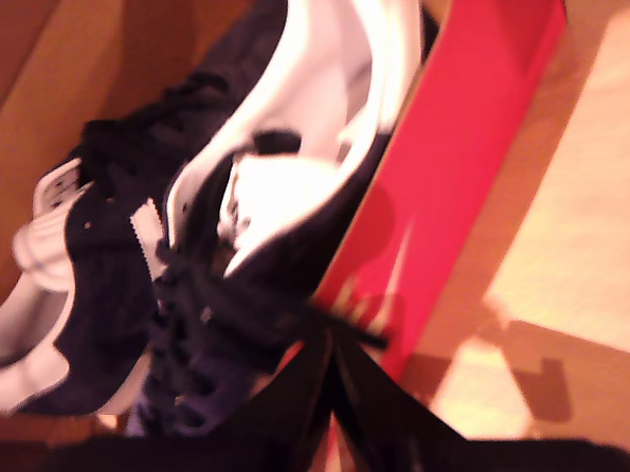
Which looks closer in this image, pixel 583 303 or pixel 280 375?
pixel 280 375

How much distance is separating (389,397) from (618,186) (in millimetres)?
144

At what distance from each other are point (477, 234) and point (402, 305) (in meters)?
0.051

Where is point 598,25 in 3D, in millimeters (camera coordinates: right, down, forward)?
(122, -90, 205)

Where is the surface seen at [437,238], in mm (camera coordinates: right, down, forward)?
(48, 1, 187)

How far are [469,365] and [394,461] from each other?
142 mm

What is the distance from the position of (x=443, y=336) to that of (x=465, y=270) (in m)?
0.030

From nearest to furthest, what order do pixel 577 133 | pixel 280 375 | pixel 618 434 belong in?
pixel 280 375 < pixel 618 434 < pixel 577 133

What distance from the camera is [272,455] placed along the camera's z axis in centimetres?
6.0

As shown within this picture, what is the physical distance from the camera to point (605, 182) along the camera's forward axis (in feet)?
0.608

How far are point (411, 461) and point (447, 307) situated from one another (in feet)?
0.516

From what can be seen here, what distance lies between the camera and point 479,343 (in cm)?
19.4

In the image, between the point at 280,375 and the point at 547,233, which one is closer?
the point at 280,375

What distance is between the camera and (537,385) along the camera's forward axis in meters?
0.177

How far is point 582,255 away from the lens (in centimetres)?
18.2

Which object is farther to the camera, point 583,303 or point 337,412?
point 583,303

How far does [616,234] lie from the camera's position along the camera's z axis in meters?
0.178

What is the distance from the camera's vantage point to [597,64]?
200 millimetres

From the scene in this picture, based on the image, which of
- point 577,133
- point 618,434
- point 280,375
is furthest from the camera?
point 577,133

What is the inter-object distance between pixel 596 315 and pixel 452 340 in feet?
0.177

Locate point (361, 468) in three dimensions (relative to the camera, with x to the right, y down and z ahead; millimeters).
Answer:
(8, 42, 87)

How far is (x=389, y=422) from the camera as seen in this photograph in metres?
0.083

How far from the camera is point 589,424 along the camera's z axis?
0.541ft
